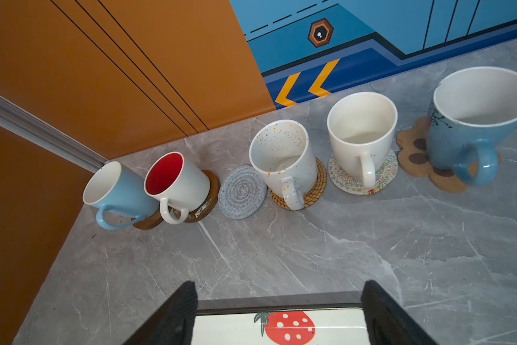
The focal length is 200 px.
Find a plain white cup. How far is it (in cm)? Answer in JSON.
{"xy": [362, 117], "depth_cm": 29.1}
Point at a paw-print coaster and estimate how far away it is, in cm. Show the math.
Pixel: (412, 157)
Edges: (406, 130), (442, 190)
Apparent size = √((442 − 406)² + (190 − 130)²) = 70 px
Real size ≈ 10.4 cm
Distance from the camera = focal length × real size / apparent size = 200 × 10.4 / 70 = 29.7 cm
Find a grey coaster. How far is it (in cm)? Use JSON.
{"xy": [244, 187], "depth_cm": 39.6}
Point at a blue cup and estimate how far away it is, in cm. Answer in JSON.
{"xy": [485, 98], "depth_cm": 23.6}
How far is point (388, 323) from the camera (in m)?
0.073
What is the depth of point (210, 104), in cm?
50.2
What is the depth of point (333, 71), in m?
0.436
